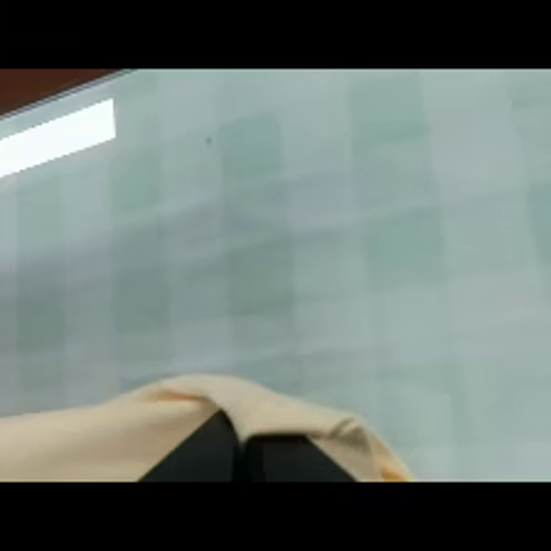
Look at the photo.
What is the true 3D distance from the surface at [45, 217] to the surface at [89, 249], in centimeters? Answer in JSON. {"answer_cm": 4.4}
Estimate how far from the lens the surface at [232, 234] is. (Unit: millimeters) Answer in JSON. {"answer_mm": 319}
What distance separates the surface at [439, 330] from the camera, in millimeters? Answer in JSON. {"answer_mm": 269}
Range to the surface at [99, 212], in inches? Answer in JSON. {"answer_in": 14.1}
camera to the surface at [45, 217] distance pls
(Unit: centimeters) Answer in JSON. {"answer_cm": 37.6}
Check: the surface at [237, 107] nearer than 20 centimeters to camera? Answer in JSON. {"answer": false}
